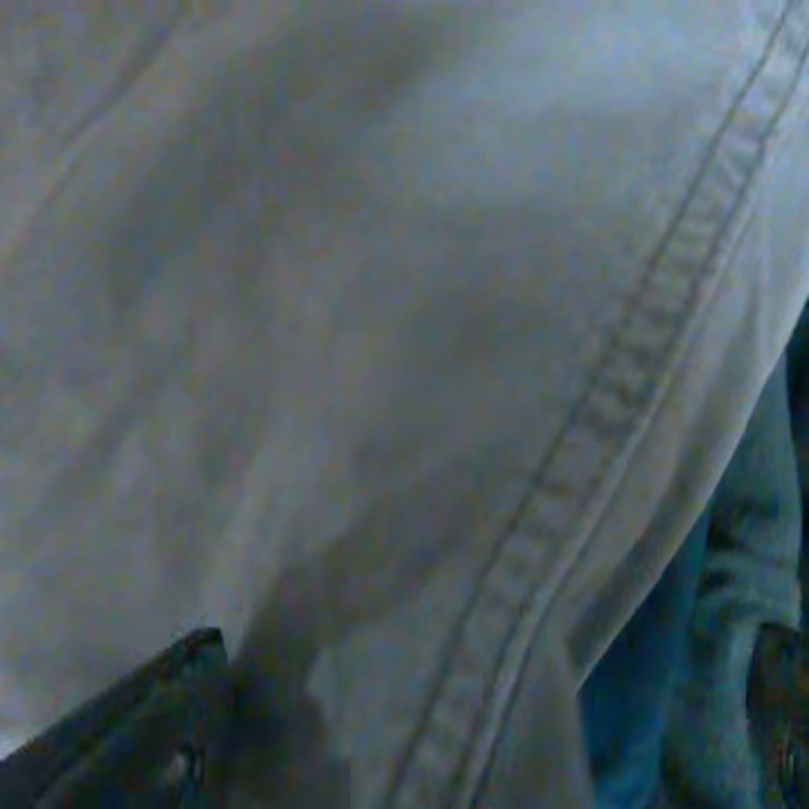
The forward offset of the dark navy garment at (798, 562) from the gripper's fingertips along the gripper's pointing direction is 1.8 inches.
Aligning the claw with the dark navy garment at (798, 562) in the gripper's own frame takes 2.4 inches to the right and 0.8 inches down.
